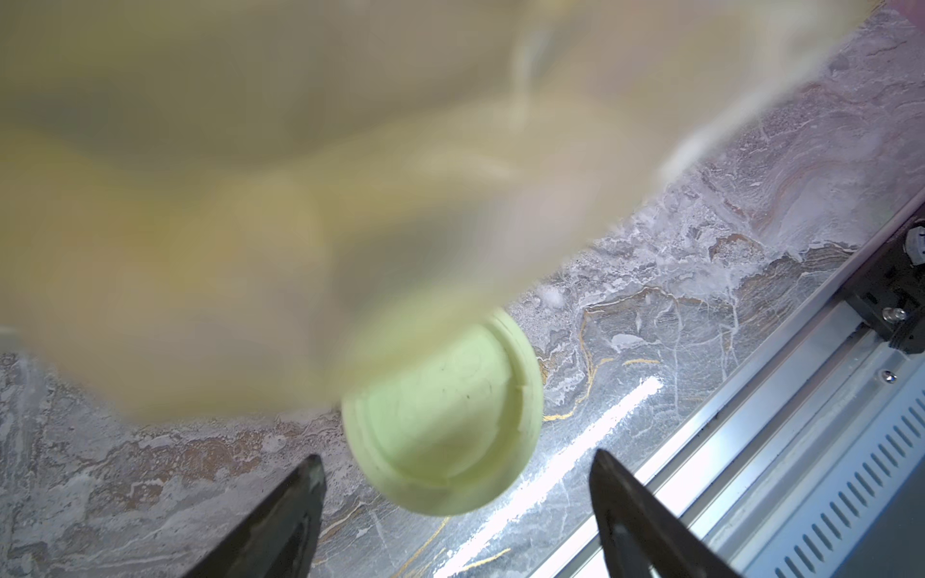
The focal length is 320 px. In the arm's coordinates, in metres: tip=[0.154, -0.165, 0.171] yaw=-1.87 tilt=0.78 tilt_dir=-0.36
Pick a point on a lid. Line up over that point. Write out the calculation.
Lid: at (441, 426)
Going straight down, the gripper lands at: (454, 448)
Error right in the picture ~ -0.006 m
Error up in the picture ~ 0.008 m
Picture right, in the arm's axes = (cos(yaw), sin(yaw)) = (cos(-1.87), sin(-1.87)) = (-0.295, -0.956)
Picture up, in the arm's axes = (-sin(yaw), cos(yaw)) = (0.956, -0.295)
Move = error right * picture right + error up * picture up = -0.006 * (-0.295, -0.956) + 0.008 * (0.956, -0.295) = (0.009, 0.003) m
Target = tip + move = (0.154, -0.165) + (0.009, 0.003) = (0.163, -0.162) m
Length of the move = sqrt(0.009**2 + 0.003**2) = 0.009 m
Lined up before the move (within 0.02 m)? 0.009 < 0.02, so yes
